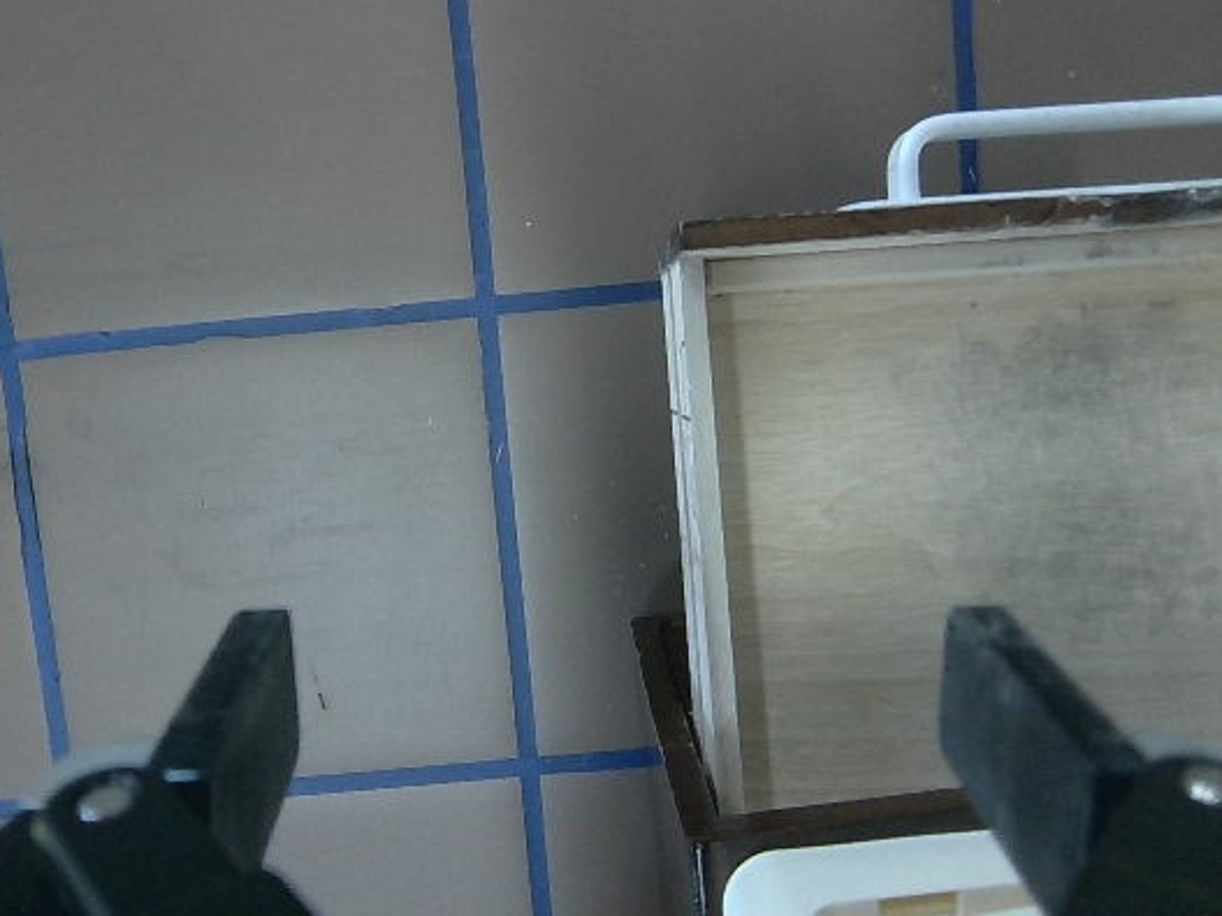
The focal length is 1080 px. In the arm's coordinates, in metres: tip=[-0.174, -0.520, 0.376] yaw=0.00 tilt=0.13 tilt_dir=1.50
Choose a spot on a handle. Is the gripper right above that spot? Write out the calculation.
Handle: pixel (1179, 110)
Spot straight below the gripper: (575, 375)
Offset right in the image ≈ 0.209 m
Offset up in the image ≈ 0.105 m
Image right, in the arm's axes = (cos(yaw), sin(yaw)) = (cos(0.00), sin(0.00)) = (1.000, 0.000)
Image up, in the arm's axes = (-sin(yaw), cos(yaw)) = (0.000, 1.000)
Move = offset right * image right + offset up * image up = 0.209 * (1.000, 0.000) + 0.105 * (0.000, 1.000) = (0.209, 0.105) m
Goal = tip + move = (-0.174, -0.520) + (0.209, 0.105) = (0.035, -0.415) m
Length of the move = sqrt(0.209^2 + 0.105^2) = 0.234 m
Lined up (within 0.02 m)? 0.234 >= 0.02, so no
